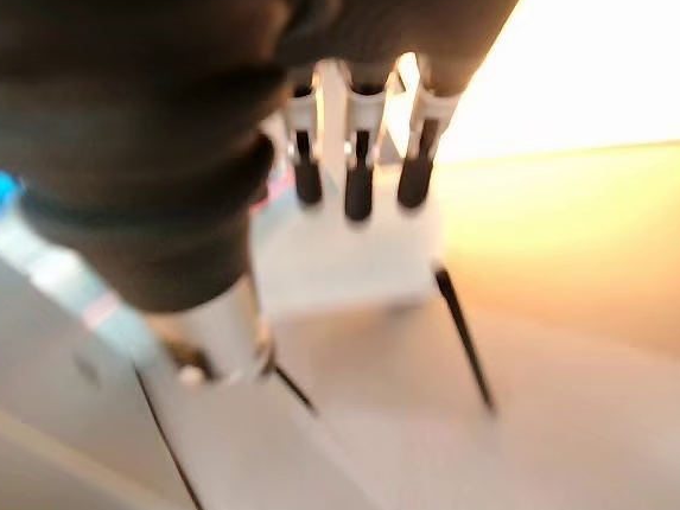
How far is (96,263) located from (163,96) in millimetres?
67

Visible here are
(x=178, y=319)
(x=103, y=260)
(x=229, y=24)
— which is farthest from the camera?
(x=178, y=319)

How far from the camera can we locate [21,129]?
0.070 m

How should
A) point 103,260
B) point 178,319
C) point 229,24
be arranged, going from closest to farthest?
point 229,24
point 103,260
point 178,319

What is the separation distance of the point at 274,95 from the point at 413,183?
0.287 feet

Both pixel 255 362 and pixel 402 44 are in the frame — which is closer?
pixel 402 44

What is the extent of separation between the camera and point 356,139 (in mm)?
136

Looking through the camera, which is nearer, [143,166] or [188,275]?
[143,166]

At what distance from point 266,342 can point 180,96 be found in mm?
163

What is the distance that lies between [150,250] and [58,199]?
0.025m

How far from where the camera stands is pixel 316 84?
0.405 feet

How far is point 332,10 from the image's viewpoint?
63 mm

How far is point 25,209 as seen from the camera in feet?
0.310

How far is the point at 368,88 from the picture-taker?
4.68 inches

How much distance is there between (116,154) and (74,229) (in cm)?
3.3

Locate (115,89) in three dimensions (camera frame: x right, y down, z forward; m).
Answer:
(-0.041, -0.030, 0.067)

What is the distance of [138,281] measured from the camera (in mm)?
122

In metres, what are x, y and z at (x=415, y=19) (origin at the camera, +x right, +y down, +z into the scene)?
(0.013, -0.041, 0.068)

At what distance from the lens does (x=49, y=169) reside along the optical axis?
79mm

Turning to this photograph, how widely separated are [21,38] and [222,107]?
36mm

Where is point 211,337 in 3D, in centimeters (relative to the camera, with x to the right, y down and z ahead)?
(-5.9, 3.8, 16.7)

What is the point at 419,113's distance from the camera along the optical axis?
0.116m

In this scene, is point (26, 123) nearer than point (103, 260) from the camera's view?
Yes
